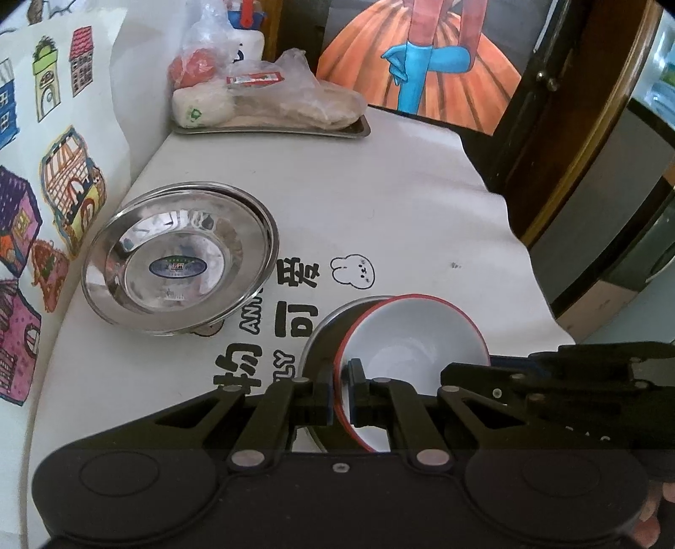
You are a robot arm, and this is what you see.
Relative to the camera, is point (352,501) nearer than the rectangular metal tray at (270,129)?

yep

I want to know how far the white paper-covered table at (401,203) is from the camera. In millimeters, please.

360 millimeters

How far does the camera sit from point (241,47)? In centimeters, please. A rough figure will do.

36 centimeters

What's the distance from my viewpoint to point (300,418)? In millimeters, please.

97 millimeters

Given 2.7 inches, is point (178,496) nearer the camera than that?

yep

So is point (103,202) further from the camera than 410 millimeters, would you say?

nope

